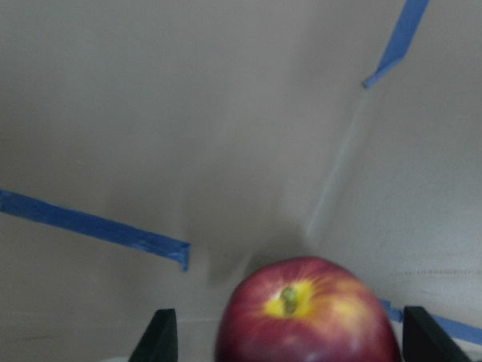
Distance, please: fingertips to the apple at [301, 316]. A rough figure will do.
3 cm.
